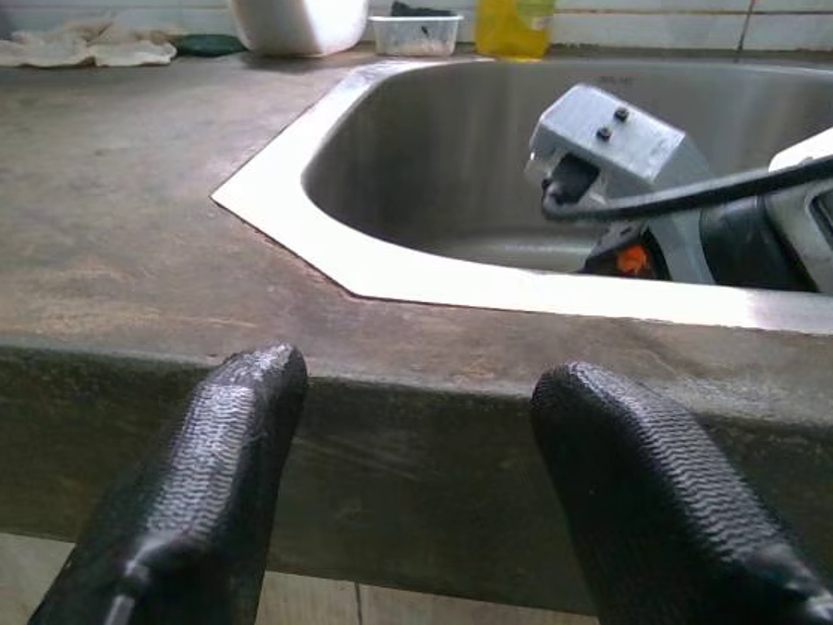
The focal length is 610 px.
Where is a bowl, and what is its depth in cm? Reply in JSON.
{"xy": [319, 23], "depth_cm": 51.8}
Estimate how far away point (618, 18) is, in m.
0.580
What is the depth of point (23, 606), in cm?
24.0
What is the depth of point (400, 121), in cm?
49.2
